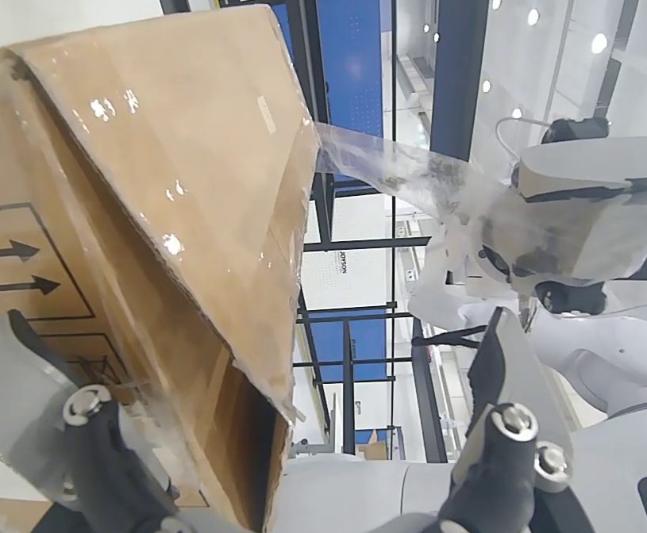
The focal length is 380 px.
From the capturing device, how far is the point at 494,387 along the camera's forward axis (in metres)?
0.10

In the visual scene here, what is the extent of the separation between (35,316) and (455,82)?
966mm

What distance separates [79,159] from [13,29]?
26.7 cm

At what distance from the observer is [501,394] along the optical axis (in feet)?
0.29

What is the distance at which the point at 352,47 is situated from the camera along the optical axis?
273.6 cm

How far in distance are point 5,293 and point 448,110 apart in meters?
1.00

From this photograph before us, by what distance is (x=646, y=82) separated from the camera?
3482 mm

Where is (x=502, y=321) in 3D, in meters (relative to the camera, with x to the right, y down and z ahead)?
(0.052, 0.016, 0.111)

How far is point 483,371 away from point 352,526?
0.46 meters

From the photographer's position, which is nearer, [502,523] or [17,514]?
[502,523]

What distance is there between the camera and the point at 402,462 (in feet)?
1.77

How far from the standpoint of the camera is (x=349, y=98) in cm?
293.7

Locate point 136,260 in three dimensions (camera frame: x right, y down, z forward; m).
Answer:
(-0.047, -0.002, 0.094)

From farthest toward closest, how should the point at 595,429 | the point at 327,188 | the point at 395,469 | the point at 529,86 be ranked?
the point at 529,86 > the point at 327,188 > the point at 395,469 > the point at 595,429

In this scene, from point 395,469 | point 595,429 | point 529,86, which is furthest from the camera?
point 529,86

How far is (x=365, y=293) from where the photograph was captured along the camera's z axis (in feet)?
12.71

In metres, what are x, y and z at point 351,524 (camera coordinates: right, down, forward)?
(0.036, 0.327, 0.455)

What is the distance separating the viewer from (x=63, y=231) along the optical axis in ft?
0.26

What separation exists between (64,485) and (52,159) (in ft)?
0.21

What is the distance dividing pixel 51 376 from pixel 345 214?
3.38 meters

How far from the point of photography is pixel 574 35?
13.469ft

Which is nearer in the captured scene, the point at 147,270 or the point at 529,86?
the point at 147,270

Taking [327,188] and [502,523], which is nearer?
[502,523]
